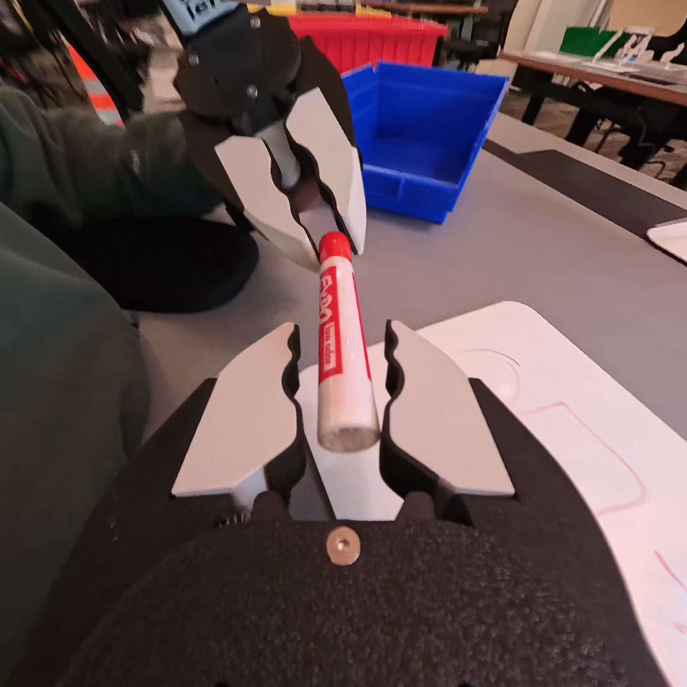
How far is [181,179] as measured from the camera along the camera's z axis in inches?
10.39

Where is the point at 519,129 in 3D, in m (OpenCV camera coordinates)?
(0.373, -0.455, 0.613)

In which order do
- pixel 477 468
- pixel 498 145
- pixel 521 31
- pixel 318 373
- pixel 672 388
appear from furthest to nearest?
1. pixel 521 31
2. pixel 498 145
3. pixel 672 388
4. pixel 318 373
5. pixel 477 468

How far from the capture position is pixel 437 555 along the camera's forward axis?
48 millimetres

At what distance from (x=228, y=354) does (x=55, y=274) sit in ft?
0.372

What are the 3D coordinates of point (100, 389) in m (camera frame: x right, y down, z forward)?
(-0.142, 0.027, 0.168)

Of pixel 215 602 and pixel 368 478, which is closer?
pixel 215 602

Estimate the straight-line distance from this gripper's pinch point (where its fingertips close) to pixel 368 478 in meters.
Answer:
0.093

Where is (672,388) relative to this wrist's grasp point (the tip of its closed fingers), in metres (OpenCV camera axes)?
(0.250, 0.042, 0.075)

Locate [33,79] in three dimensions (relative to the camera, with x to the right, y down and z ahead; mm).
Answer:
(-3156, -2693, 2937)

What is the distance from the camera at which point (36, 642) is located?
4.09 inches

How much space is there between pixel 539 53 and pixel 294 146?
98.76 inches

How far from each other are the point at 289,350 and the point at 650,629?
21.1cm

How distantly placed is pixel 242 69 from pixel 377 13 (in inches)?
39.56

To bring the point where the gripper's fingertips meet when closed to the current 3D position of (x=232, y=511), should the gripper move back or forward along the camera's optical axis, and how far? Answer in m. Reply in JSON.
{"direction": "back", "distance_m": 0.082}

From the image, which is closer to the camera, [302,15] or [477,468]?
[477,468]

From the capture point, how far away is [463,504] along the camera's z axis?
0.060 m

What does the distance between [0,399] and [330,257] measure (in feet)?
0.544

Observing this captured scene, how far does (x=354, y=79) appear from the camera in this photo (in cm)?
42.0

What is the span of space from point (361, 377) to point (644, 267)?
0.404 metres

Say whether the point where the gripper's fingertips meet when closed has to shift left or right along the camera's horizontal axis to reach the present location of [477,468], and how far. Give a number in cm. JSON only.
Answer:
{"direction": "right", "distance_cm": 3.1}

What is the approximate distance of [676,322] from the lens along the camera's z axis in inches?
10.40

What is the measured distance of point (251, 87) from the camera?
0.526 ft

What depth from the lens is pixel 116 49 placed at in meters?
2.281

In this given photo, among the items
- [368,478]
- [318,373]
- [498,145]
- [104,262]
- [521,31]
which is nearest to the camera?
[318,373]

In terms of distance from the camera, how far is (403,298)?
0.271 metres
